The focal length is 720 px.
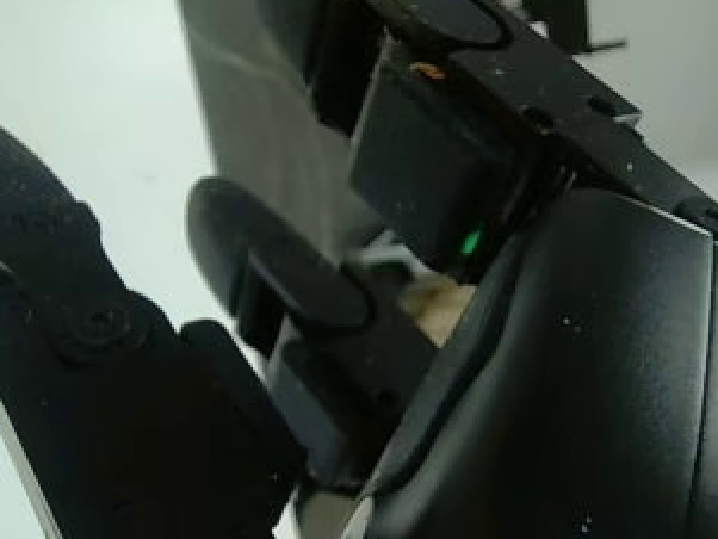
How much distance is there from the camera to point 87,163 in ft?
1.189

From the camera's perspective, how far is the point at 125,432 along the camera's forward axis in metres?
0.073

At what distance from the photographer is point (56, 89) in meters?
0.350

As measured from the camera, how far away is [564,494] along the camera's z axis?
0.055 metres

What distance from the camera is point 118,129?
390 mm

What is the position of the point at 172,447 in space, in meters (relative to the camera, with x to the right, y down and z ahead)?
(-0.020, 0.019, 0.073)

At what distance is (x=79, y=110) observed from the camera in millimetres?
364

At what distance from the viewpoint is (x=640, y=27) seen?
10.290ft

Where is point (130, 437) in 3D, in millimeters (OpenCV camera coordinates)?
(-24, 18, 73)

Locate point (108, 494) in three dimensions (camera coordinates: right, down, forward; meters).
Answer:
(-0.025, 0.023, 0.069)

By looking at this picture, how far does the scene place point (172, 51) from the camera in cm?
45.1

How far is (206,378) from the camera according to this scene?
0.262 feet
